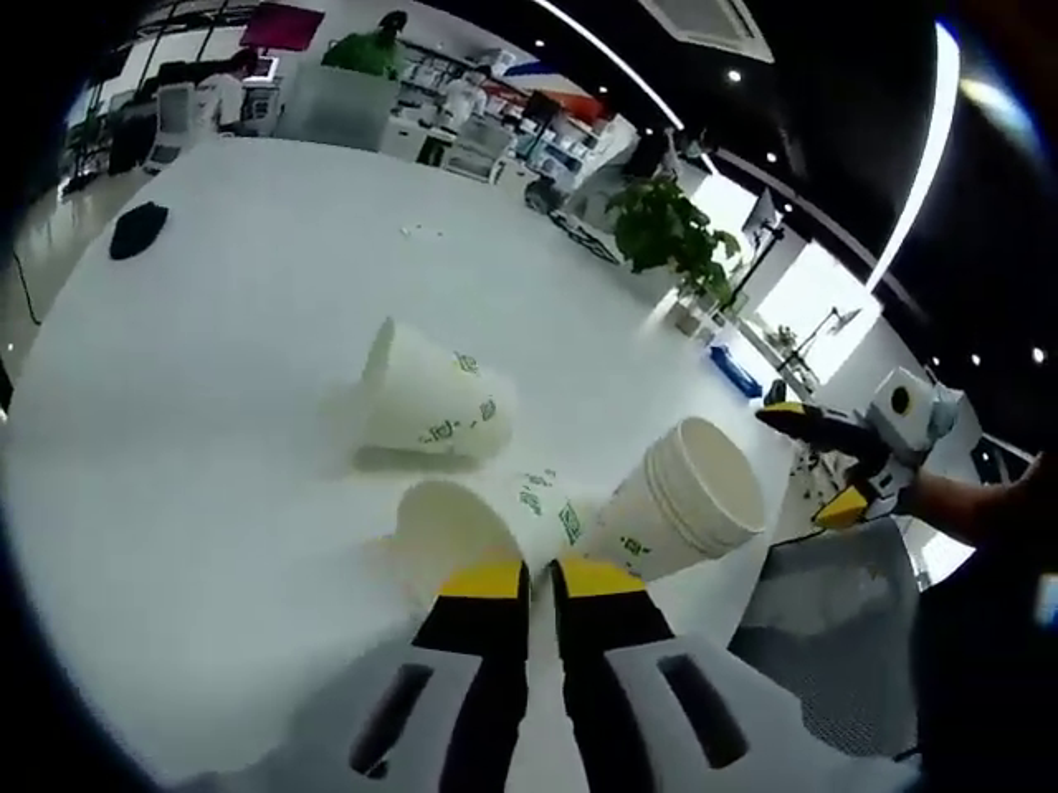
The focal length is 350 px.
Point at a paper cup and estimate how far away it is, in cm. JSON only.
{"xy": [432, 400], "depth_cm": 16.4}
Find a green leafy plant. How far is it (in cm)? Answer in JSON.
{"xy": [658, 230], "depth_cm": 70.4}
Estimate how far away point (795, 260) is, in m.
4.133
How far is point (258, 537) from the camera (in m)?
0.116
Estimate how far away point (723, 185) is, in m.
4.628
